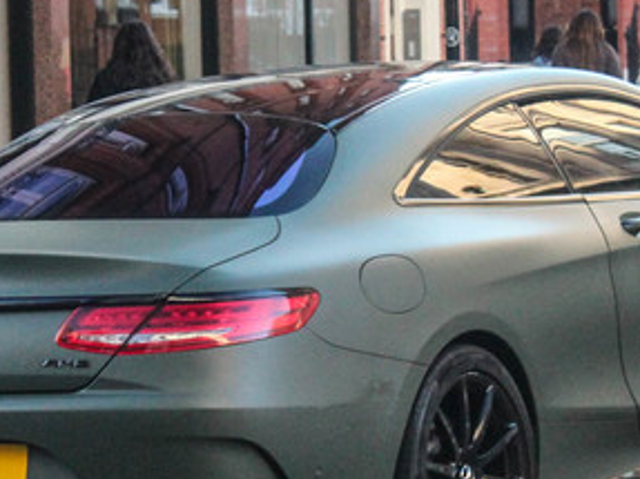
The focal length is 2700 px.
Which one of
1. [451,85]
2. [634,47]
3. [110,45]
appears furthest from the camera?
[634,47]

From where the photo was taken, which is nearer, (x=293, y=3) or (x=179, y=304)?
(x=179, y=304)

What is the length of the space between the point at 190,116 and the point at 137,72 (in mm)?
7612

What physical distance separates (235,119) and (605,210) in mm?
1168

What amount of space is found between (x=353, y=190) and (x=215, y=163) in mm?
377

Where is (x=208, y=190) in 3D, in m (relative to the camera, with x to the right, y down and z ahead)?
(-0.28, -0.12, 6.87)

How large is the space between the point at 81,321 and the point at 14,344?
0.18 metres

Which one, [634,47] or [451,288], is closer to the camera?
[451,288]

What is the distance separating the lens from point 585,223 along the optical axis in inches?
299

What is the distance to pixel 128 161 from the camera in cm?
715

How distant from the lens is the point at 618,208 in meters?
7.80

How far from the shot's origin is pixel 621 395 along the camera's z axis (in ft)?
25.0

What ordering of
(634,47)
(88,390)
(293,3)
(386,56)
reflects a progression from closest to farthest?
1. (88,390)
2. (293,3)
3. (386,56)
4. (634,47)

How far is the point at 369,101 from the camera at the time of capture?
7.39m

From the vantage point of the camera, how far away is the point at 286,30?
73.7 feet

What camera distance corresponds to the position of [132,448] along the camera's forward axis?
634 centimetres

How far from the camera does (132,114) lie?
7528mm

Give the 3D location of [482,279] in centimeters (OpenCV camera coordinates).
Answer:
(42, 10, 702)

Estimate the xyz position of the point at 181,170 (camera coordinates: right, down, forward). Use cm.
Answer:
(-36, -18, 700)

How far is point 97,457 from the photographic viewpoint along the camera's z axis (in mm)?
6354

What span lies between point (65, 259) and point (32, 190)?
0.69 m

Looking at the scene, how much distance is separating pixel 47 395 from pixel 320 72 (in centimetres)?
190
